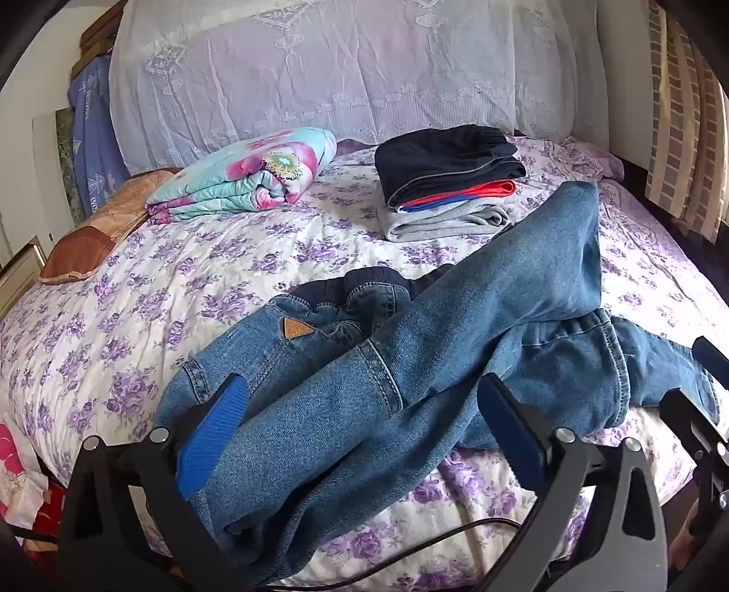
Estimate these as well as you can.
Input: How distant is the point at column 227, row 280 from the point at column 404, row 220? Use inches. Answer in a sentence.
Output: Going straight from the point at column 404, row 220 to the point at column 227, row 280 covers 10.6 inches.
Input: Say the depth of the point at column 404, row 220. Use inches. Answer in a sentence.
Output: The depth of the point at column 404, row 220 is 16.2 inches.
Input: Estimate depth: the point at column 413, row 378. Use inches. Answer in a sentence.
Output: From the viewpoint of this photo, the point at column 413, row 378 is 5.4 inches away.
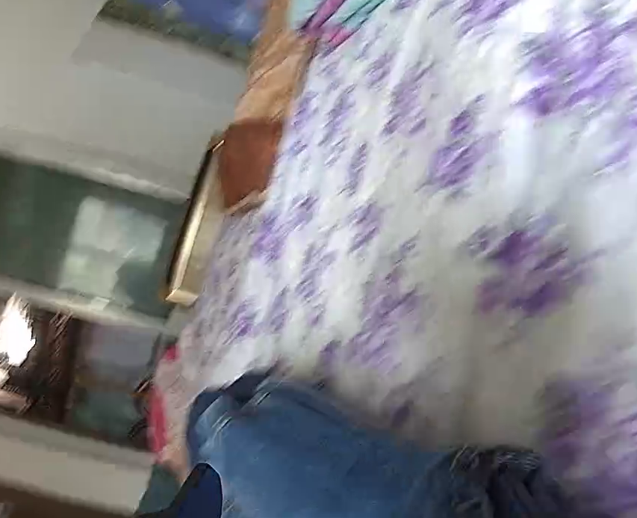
Input: How distant is the point at column 353, row 293 from the point at column 83, row 423? Use inches. Answer in a sentence.
Output: Going straight from the point at column 83, row 423 to the point at column 353, row 293 covers 81.9 inches.
Input: Say the depth of the point at column 365, row 358. Use inches. Answer in a sentence.
Output: The depth of the point at column 365, row 358 is 9.5 inches.
Input: Estimate depth: the point at column 499, row 463. Use inches. Answer in a sentence.
Output: From the viewpoint of this photo, the point at column 499, row 463 is 4.1 inches away.
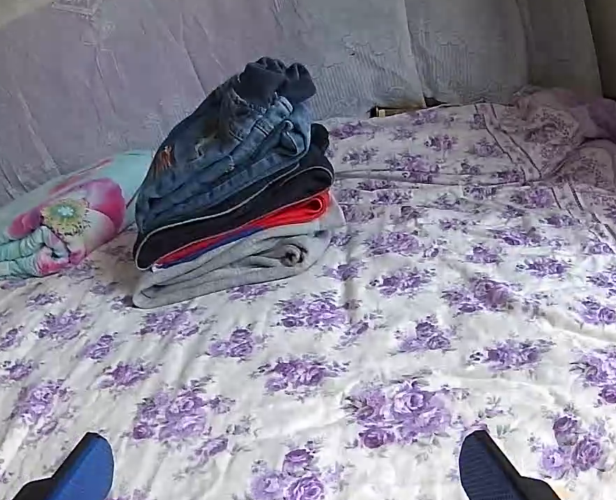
Input: How distant is the point at column 143, row 305 from the point at column 457, row 382? Use inches. Answer in a sentence.
Output: Going straight from the point at column 457, row 382 to the point at column 143, row 305 covers 14.2 inches.
Input: Say the depth of the point at column 457, row 382. Use inches. Answer in a sentence.
Output: The depth of the point at column 457, row 382 is 10.7 inches.
Input: Estimate depth: the point at column 97, row 221. Use inches. Answer in a sentence.
Output: From the viewpoint of this photo, the point at column 97, row 221 is 26.9 inches away.
